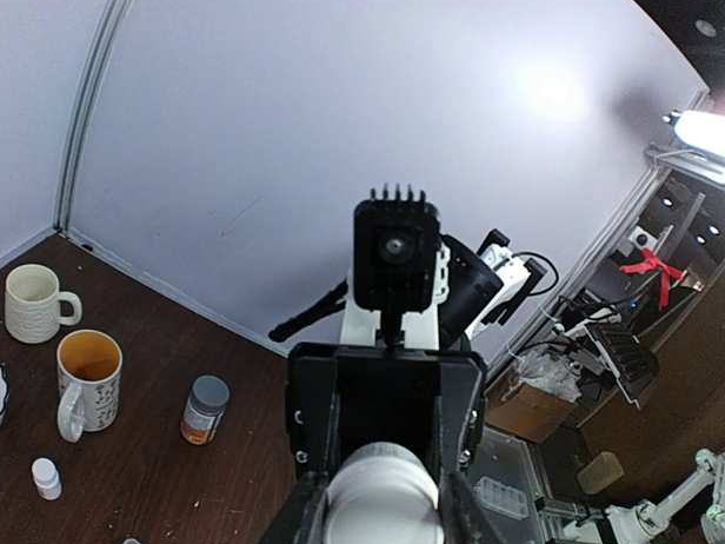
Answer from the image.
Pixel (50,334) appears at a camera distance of 493 millimeters.
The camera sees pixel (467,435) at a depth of 155 millimeters.
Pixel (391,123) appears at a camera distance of 630 millimeters.
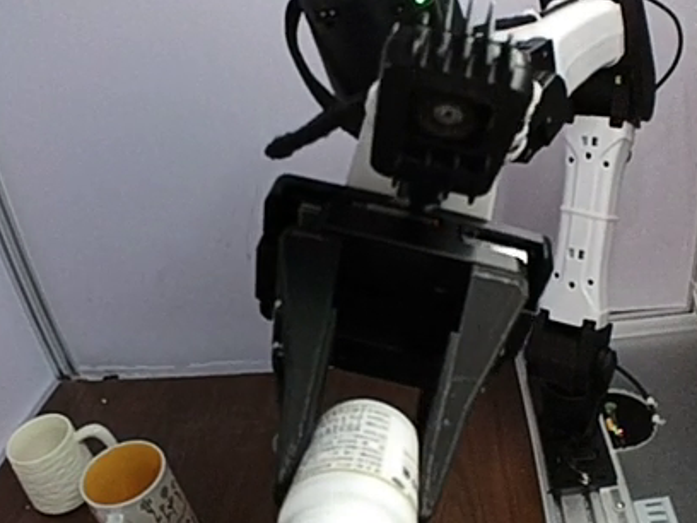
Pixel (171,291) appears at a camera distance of 824 millimeters.
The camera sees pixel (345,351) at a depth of 210 millimeters.
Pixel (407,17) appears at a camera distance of 212 millimeters.
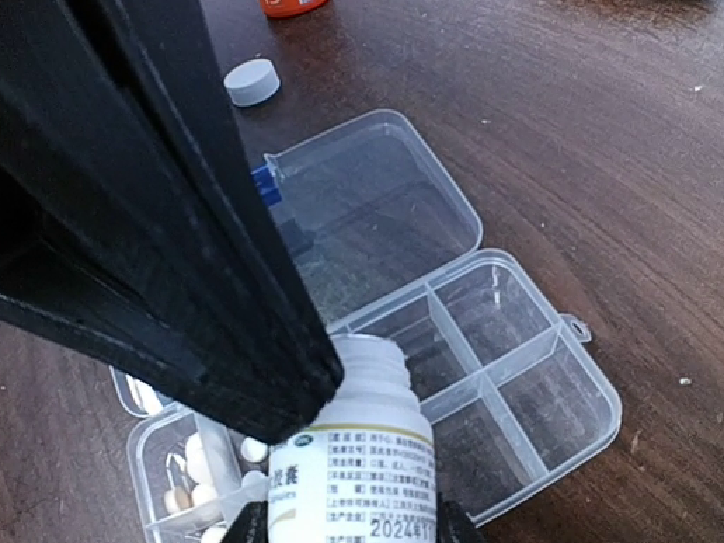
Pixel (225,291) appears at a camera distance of 57 millimeters.
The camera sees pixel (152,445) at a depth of 140 millimeters.
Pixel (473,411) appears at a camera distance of 126 millimeters.
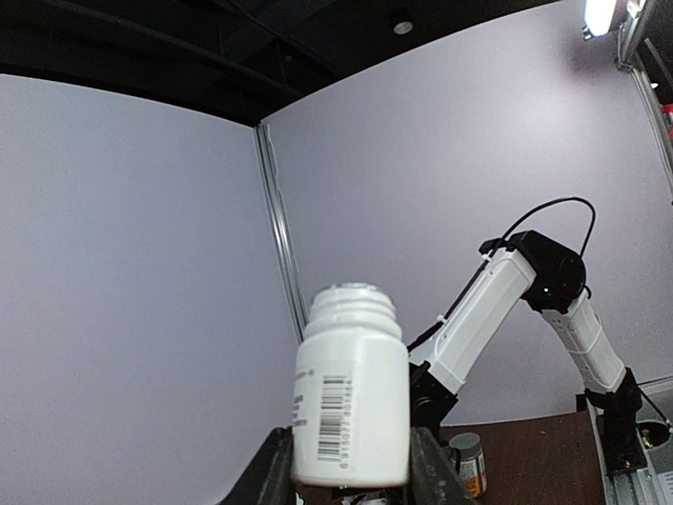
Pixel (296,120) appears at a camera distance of 1009 millimeters.
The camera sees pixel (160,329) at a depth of 655 millimeters.
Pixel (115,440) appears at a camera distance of 497 millimeters.
